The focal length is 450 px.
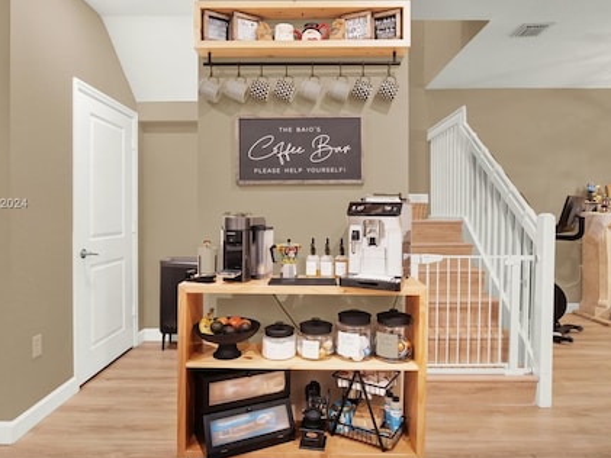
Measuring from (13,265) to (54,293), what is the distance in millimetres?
454

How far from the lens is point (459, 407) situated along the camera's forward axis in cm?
283

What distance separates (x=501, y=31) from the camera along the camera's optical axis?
3721 mm

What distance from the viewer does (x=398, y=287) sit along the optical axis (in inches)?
74.1

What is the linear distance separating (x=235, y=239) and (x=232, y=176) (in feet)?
1.48

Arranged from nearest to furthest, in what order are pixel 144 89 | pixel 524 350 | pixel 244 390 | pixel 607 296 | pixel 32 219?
pixel 244 390
pixel 32 219
pixel 524 350
pixel 144 89
pixel 607 296

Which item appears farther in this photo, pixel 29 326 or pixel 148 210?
pixel 148 210

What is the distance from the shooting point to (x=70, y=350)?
301cm

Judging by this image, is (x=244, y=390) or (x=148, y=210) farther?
(x=148, y=210)

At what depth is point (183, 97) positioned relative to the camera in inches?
156

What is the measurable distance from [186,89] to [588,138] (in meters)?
4.84

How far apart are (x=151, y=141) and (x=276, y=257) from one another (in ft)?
7.86

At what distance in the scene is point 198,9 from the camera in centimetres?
206

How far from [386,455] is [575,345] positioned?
3074 millimetres

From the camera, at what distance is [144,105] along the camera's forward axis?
3.99 meters

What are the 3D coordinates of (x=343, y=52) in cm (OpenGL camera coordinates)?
(19, 87, -217)

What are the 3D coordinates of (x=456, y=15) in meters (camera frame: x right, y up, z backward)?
(1.16, 1.65, -3.37)

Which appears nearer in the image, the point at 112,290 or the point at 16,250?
the point at 16,250

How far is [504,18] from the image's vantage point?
343 cm

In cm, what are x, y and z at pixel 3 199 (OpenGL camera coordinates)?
(-160, 16, -238)

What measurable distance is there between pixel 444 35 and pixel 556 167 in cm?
225

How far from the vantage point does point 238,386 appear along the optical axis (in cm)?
210

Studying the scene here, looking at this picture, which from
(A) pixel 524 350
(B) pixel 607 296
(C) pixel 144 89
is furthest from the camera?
(B) pixel 607 296
